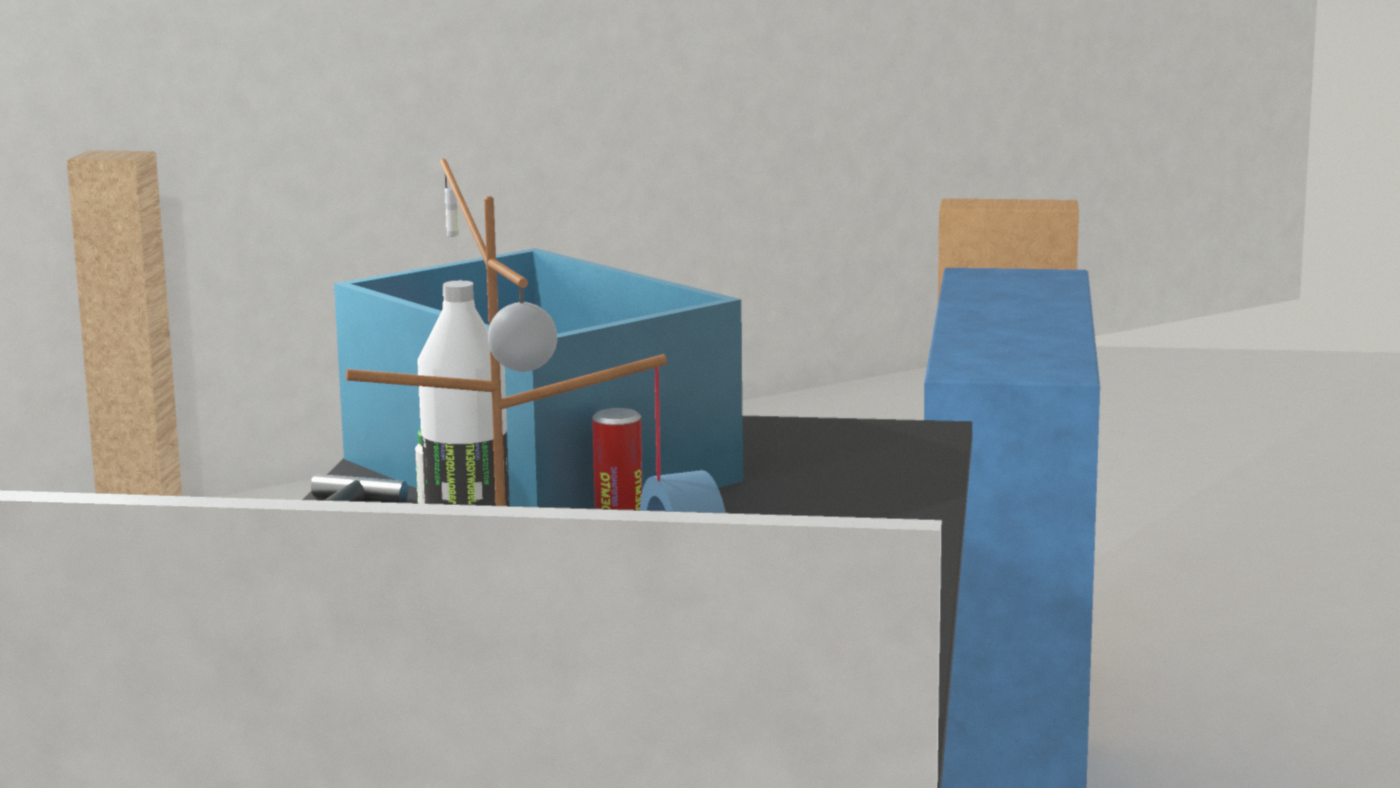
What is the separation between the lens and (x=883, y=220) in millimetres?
6621

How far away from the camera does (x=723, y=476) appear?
8.842ft

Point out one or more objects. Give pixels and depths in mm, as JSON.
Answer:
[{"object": "can", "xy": [617, 459], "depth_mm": 2501}, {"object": "ball", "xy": [522, 337], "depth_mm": 1864}]

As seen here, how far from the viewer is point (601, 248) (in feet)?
20.15

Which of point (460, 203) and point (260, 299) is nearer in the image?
point (460, 203)

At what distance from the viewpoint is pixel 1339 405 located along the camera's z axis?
636.7 cm

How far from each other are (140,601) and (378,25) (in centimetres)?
426.3

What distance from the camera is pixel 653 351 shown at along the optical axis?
258.7 cm

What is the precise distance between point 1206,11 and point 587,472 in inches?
197.46

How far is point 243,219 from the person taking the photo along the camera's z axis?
5.59 metres

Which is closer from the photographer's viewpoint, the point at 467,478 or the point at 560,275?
the point at 467,478

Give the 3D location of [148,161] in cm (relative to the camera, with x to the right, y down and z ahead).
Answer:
(-111.2, -46.9, 464.7)

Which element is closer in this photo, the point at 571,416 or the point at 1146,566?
the point at 571,416

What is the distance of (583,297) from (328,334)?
9.864ft

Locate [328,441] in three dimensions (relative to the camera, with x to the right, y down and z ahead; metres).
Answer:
(-0.941, 0.120, 5.838)

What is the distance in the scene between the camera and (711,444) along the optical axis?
105.22 inches

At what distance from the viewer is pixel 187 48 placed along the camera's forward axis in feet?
17.78

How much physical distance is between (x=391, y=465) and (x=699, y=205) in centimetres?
360.3
